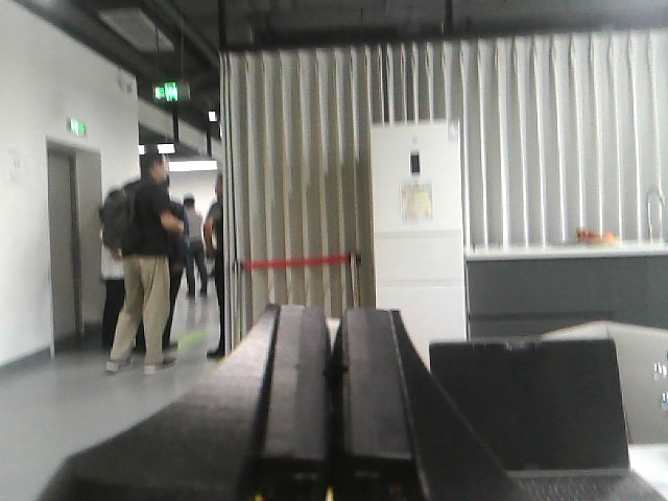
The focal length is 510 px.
Relative to the camera, the spot at pixel (x=609, y=435) sits at a depth of 817 mm.
Relative to the camera, the spot at pixel (x=638, y=410) sits at a depth of 1075 mm.
Relative to the camera, the spot at pixel (x=429, y=236) sits at a depth of 3372 mm.
Relative to the camera, the spot at pixel (x=287, y=377) sits at a depth of 89 mm.
